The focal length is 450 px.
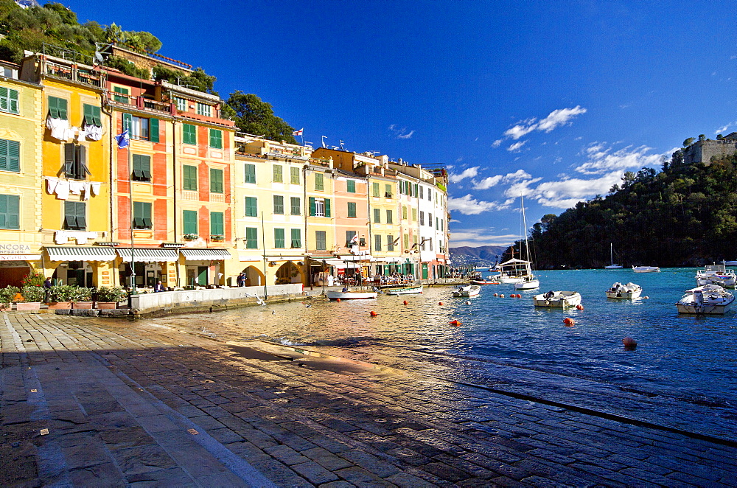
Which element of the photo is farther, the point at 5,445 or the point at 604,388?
the point at 604,388

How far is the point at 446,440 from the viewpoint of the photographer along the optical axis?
18.7 ft

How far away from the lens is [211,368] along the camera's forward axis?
9922 mm

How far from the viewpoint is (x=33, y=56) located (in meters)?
30.1

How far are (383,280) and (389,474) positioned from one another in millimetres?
46659

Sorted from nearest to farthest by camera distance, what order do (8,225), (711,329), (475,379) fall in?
(475,379) → (711,329) → (8,225)

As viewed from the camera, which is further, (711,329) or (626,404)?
(711,329)

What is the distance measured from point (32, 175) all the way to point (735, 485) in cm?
3526

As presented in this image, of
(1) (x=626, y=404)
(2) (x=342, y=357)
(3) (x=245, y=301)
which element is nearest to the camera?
(1) (x=626, y=404)

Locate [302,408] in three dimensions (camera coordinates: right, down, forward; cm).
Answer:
(-101, 252, 693)

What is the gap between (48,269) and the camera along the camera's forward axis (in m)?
28.8

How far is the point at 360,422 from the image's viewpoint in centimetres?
634

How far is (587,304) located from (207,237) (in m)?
31.8

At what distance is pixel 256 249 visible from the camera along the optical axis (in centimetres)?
4078

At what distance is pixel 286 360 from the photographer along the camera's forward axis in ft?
37.1

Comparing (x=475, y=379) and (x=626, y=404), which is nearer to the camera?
(x=626, y=404)

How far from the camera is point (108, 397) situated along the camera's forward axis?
671cm

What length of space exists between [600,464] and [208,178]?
120 feet

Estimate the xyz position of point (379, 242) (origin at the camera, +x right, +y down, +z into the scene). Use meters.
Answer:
(1.24, -0.21, 52.06)

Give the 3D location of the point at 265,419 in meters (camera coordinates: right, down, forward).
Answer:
(-1.40, 2.39, 6.14)

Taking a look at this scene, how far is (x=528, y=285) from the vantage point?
61250 millimetres

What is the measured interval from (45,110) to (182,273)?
553 inches

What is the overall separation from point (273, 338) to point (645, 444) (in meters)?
14.5
